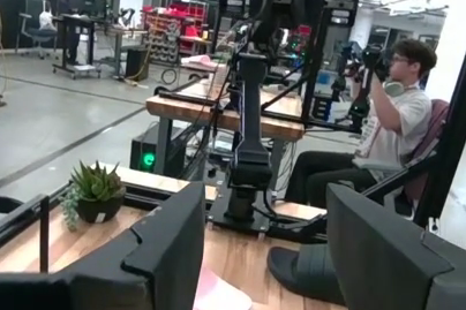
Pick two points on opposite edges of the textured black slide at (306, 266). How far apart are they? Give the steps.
Actual size ≈ 8.7 cm
Edge pixels: (306, 244), (306, 296)
Size in pixels = 296 - 244 = 52 px
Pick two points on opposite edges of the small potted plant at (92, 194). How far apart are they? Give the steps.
Actual size ≈ 10.9 cm
Edge pixels: (66, 196), (124, 192)
Size in pixels = √((124 - 66)² + (196 - 192)²) = 58 px
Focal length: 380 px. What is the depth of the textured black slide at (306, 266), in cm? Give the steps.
Depth = focal length × actual size / size in pixels = 380 × 8.7 / 52 = 63.6 cm
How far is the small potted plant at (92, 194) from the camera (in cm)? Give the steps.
Depth = focal length × actual size / size in pixels = 380 × 10.9 / 58 = 71.4 cm
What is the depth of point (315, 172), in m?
2.194
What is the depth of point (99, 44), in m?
6.009
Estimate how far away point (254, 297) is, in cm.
59.9
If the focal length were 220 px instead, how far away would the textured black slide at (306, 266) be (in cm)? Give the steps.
Depth = focal length × actual size / size in pixels = 220 × 8.7 / 52 = 36.8 cm
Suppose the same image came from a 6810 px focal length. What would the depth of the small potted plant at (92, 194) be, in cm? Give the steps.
Depth = focal length × actual size / size in pixels = 6810 × 10.9 / 58 = 1279.8 cm
